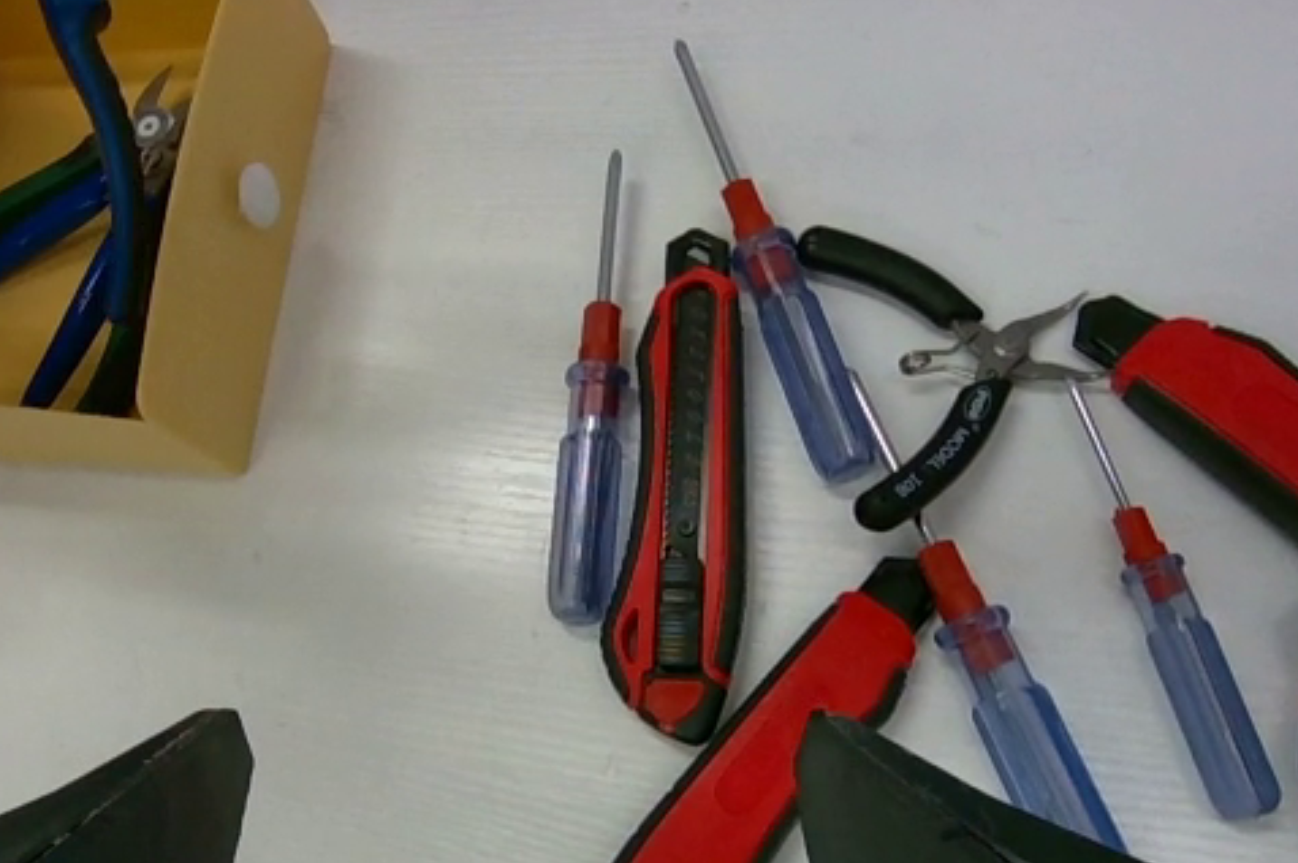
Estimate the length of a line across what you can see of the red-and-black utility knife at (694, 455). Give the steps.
Physical size: about 15.3 cm
Edge pixels: (658, 727), (723, 240)
Size in the image = sqrt((723 - 658)^2 + (727 - 240)^2) = 491 px
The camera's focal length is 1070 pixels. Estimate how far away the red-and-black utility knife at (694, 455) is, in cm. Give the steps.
Distance = focal length * physical size / size in the image = 1070 * 15.3 / 491 = 33.3 cm
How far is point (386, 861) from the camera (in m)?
0.33
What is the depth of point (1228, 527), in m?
0.29
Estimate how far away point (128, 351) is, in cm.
38.7
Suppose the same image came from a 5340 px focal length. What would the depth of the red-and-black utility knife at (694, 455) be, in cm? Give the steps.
Distance = focal length * physical size / size in the image = 5340 * 15.3 / 491 = 166.4 cm
